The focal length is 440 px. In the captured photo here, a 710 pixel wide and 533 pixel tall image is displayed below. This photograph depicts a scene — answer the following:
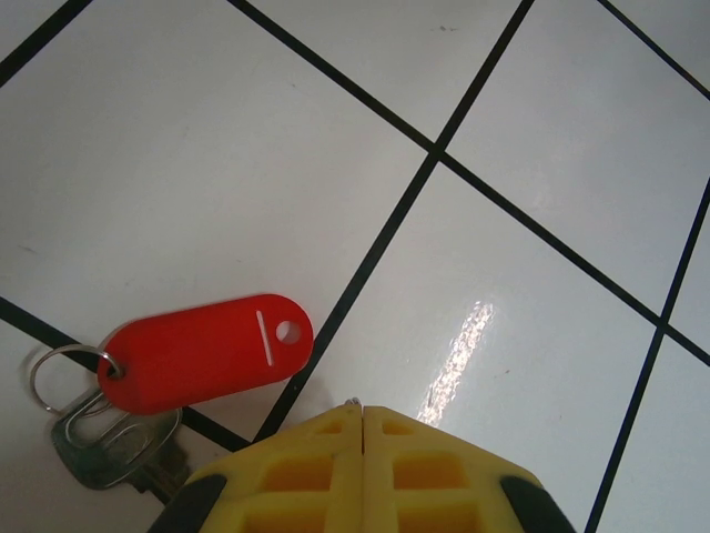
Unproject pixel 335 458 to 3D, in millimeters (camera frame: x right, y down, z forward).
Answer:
(-3, 30, 70)

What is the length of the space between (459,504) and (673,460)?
0.424 feet

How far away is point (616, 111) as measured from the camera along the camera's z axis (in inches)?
6.32

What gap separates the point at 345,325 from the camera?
0.118 metres

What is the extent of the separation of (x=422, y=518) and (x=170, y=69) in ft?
0.387

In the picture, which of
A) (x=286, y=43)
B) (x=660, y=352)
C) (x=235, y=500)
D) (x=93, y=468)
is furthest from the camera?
(x=660, y=352)

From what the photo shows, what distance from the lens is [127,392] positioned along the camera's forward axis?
9.6 centimetres

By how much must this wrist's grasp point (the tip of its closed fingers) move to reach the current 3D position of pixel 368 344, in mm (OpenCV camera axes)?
(3, -14, 26)

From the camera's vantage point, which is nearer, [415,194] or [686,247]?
[415,194]

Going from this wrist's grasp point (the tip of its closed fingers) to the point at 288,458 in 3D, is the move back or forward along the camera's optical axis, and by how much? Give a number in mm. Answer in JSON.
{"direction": "back", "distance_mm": 22}

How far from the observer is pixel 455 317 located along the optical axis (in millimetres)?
128

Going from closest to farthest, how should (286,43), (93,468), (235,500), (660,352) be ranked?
(235,500) < (93,468) < (286,43) < (660,352)

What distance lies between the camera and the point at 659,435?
144 mm

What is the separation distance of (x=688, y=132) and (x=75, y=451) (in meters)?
0.226

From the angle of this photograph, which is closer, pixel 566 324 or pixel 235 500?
pixel 235 500

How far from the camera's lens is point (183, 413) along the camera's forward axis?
0.103m

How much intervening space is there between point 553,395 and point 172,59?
146 millimetres

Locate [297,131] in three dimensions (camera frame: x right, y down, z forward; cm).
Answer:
(-1.5, -3.8, 12.3)

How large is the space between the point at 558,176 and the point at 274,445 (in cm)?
12.7

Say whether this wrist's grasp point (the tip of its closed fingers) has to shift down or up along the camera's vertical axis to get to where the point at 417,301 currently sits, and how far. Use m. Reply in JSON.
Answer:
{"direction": "up", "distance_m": 0.025}

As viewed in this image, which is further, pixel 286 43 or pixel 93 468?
pixel 286 43

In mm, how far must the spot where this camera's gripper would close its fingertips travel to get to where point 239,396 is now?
33

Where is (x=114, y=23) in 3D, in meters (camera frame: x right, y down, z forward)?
(-0.062, -0.063, 0.112)

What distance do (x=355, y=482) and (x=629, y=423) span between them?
0.394 feet

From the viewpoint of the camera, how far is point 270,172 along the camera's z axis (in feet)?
0.389

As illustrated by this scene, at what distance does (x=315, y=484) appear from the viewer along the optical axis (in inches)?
2.93

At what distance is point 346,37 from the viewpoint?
0.132 meters
